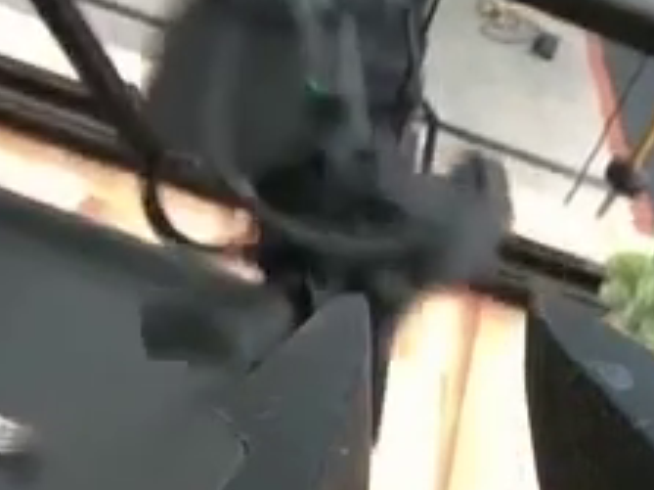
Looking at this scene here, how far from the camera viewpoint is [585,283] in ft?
2.495

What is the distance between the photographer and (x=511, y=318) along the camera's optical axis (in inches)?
28.34

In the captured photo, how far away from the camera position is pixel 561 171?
2.844m

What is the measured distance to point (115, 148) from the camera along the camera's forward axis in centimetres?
71.7

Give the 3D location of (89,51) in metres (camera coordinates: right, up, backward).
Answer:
(-0.171, 0.141, -0.683)

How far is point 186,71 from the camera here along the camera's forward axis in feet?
1.047

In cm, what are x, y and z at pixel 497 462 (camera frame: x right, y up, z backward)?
(10.6, -13.3, -59.2)

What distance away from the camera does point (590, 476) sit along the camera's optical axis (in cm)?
8.3

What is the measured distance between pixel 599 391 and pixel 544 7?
3.346 feet

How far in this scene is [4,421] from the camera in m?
0.509

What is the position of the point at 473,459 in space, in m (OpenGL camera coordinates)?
(0.091, -0.130, -0.589)

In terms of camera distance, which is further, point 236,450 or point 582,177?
point 582,177

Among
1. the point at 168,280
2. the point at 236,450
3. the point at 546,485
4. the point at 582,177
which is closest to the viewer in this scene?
the point at 236,450

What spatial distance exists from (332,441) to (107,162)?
670 mm

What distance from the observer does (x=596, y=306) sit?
723mm

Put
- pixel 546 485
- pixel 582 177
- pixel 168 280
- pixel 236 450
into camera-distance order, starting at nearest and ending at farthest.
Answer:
pixel 236 450, pixel 546 485, pixel 168 280, pixel 582 177

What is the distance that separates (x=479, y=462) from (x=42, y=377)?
26.2cm

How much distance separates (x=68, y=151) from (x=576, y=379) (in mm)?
670

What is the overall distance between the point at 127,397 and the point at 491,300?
30.3 centimetres

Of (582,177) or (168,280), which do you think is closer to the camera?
(168,280)

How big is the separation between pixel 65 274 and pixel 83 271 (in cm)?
1.1

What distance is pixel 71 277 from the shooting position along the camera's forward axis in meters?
0.613
